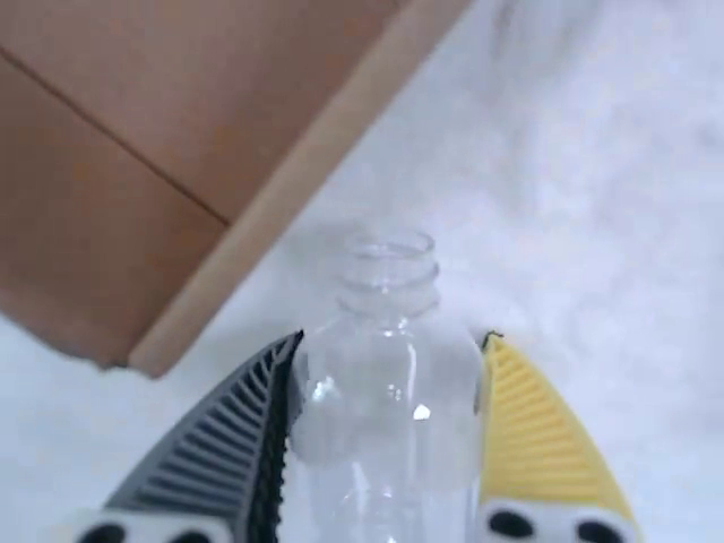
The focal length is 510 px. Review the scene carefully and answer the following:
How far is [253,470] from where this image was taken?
0.09 meters

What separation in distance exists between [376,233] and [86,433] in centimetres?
10.1

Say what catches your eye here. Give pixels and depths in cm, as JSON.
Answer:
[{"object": "uncapped bottle", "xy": [390, 294], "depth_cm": 11.0}]

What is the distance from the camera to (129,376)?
0.14 metres

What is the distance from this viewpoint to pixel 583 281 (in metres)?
0.12

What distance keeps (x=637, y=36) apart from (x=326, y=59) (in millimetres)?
61

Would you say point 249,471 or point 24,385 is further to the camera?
point 24,385

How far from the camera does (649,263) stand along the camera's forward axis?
116mm

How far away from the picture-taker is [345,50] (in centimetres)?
10.0

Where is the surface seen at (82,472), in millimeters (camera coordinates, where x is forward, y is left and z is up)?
(149, 82, -58)

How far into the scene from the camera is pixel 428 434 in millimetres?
102

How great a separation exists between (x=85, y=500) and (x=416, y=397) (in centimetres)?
11.5

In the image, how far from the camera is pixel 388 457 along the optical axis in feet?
0.34

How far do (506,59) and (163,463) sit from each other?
0.10 metres

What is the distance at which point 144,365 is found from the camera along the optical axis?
0.07 meters

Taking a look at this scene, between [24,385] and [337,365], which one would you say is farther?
[24,385]

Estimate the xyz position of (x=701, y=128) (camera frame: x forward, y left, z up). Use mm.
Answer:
(105, -69, 30)
